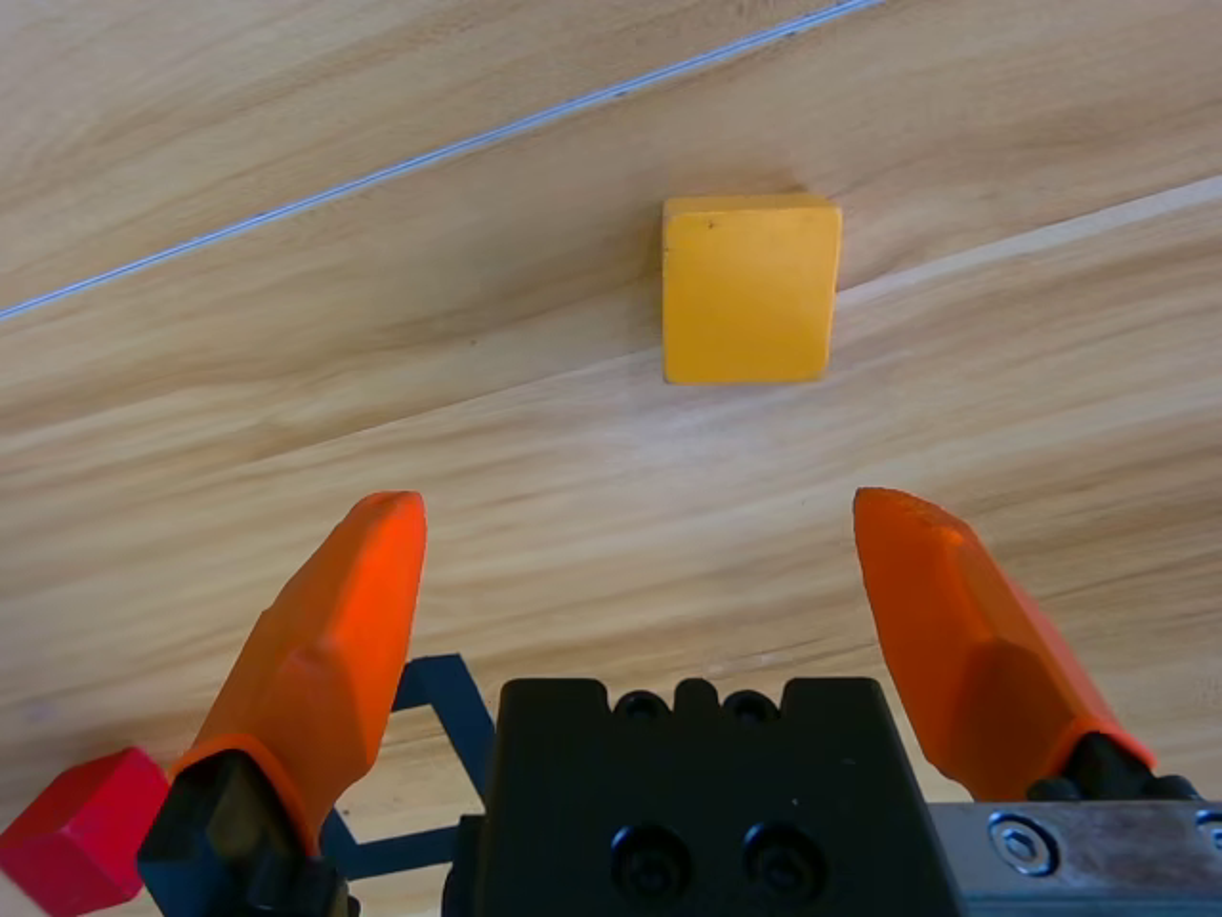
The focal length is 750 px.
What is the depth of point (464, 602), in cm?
25.8
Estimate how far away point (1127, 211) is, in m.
0.192
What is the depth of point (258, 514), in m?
0.249
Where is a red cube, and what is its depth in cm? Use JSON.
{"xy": [69, 849], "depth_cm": 26.7}
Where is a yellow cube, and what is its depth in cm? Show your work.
Position in the image: (749, 262)
Edge pixels: (663, 289), (833, 289)
Span in the image = 833 - 663 = 170 px
Physical span: about 3.7 cm
Depth = focal length * physical span / span in the image = 750 * 3.7 / 170 = 16.3 cm
